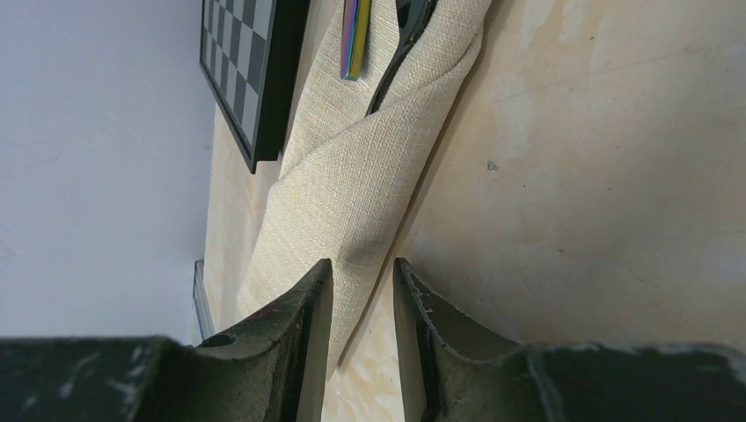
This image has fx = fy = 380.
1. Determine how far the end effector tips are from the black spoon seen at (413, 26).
8.7 cm.
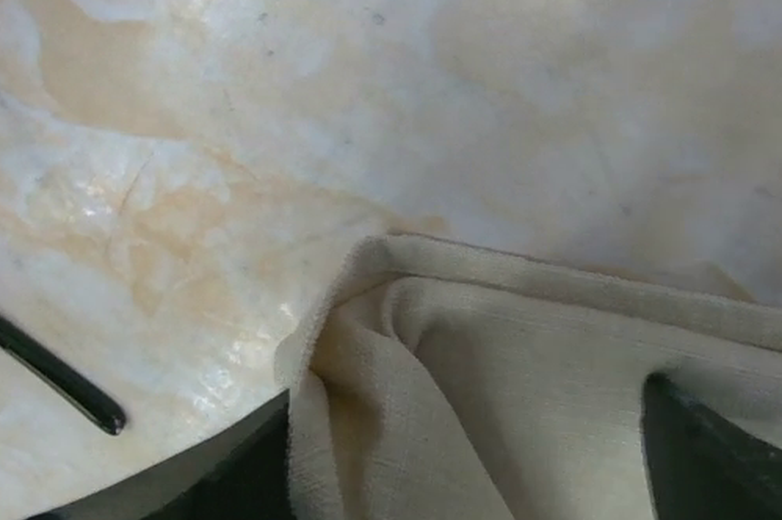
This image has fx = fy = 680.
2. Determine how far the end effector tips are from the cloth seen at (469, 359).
0.9 cm.
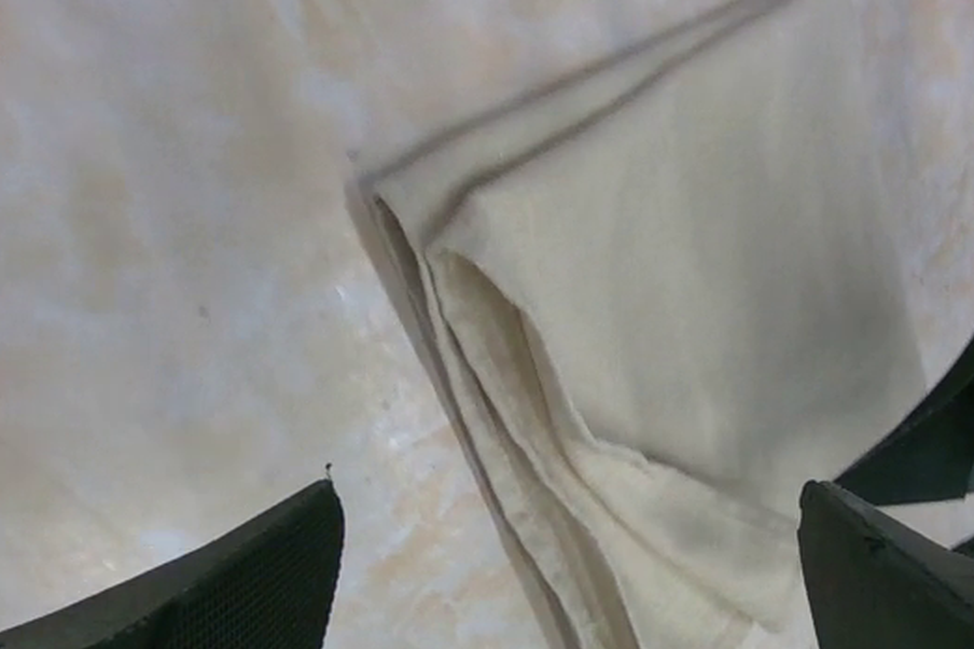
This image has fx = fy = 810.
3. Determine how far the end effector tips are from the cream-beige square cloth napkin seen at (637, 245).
18.6 cm.
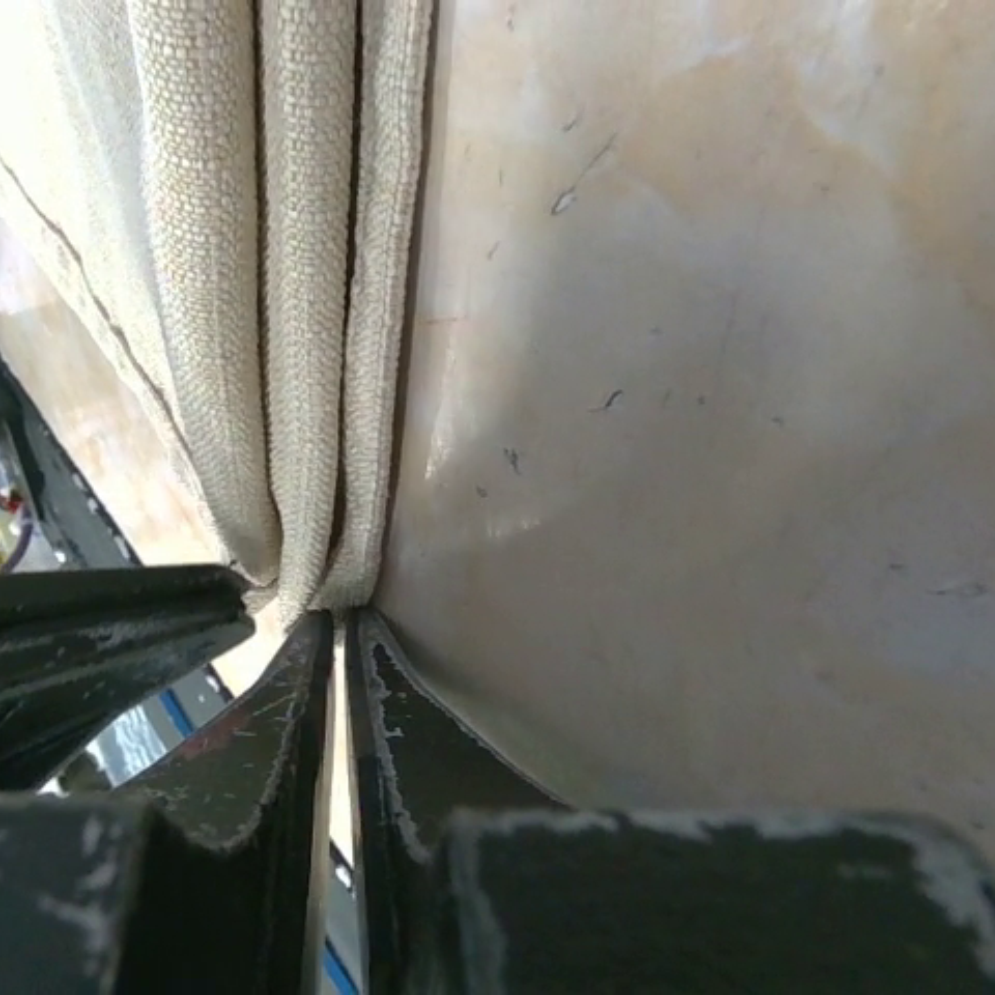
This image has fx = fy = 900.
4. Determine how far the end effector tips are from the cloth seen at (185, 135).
8.3 cm.
